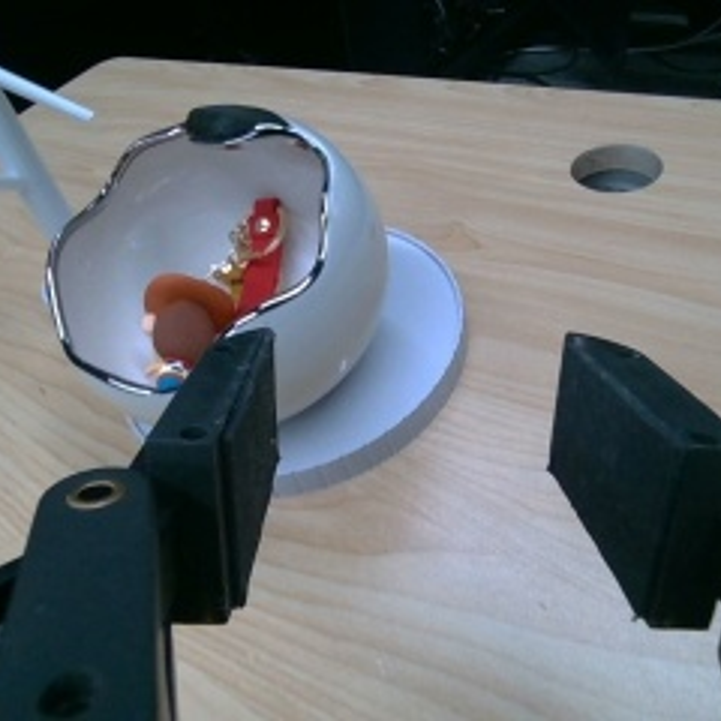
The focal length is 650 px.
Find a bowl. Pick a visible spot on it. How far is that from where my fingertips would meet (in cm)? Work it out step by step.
Where the fingertips would meet: pixel (413, 410), depth ≈ 11.2 cm
Bowl: pixel (232, 208), depth ≈ 30.9 cm
Ahead = object depth - fingertip depth = 30.9 - 11.2 = 19.7 cm
Right of the fingertips ≈ -7.0 cm
Down from the fingertips ≈ -8.1 cm
Total distance = sqrt(ahead^2 + right^2 + down^2) = sqrt(19.7^2 + (-7.0)^2 + (-8.1)^2) = 22.4 cm
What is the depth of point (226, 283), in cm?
30.6
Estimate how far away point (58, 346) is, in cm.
36.3
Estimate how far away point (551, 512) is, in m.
0.237
